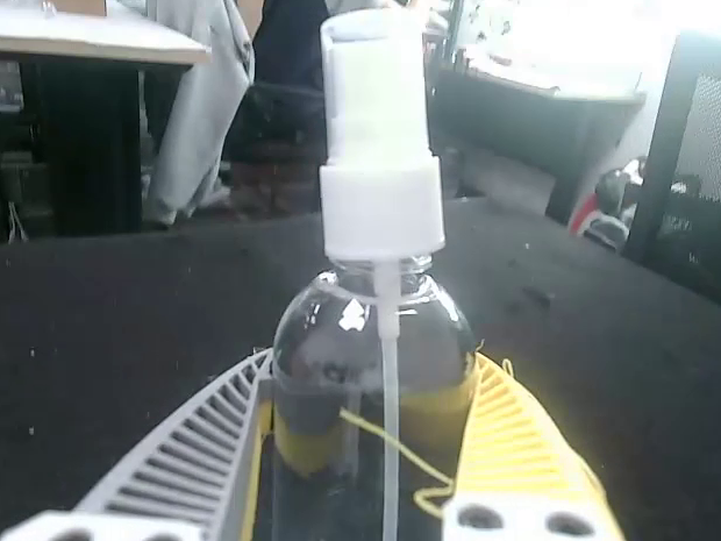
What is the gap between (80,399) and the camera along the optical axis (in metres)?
0.235

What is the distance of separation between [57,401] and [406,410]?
19.6cm

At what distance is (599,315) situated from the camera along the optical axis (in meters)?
0.367

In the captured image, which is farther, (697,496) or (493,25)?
(493,25)

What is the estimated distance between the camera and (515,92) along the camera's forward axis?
210.5 centimetres

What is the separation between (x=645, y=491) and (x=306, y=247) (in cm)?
25.3

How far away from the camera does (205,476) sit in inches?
3.55

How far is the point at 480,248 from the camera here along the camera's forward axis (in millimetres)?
432

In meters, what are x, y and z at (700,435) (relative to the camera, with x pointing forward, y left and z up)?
(0.277, -0.175, -0.085)

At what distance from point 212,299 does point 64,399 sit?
0.330 feet

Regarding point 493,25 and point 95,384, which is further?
point 493,25

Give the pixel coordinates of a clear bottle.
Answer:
[371, 339]

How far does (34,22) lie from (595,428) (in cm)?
123.4

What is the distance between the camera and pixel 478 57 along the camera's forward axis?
2.217m

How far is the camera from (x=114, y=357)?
261 mm

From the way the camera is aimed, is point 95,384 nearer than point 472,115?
Yes

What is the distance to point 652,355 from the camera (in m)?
0.335

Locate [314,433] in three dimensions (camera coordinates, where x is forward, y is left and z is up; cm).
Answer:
(10.6, 0.9, -3.2)
